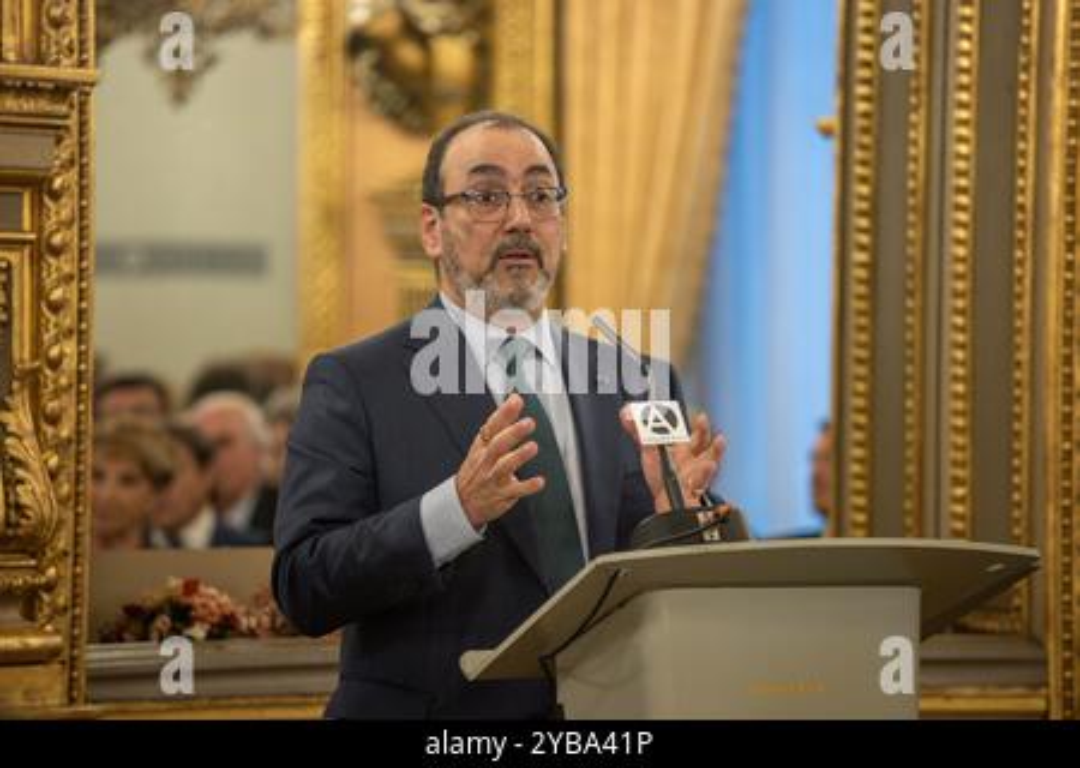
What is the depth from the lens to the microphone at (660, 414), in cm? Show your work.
Edges: (651, 309), (690, 543)
Actual size across the line of sight ~ 29.4 cm
Size in the image = sqrt((690 - 651)**2 + (543 - 309)**2) = 237 px
Focal length ~ 4890 px
Depth = focal length * actual size / size in the image = 4890 * 29.4 / 237 = 606.6 cm
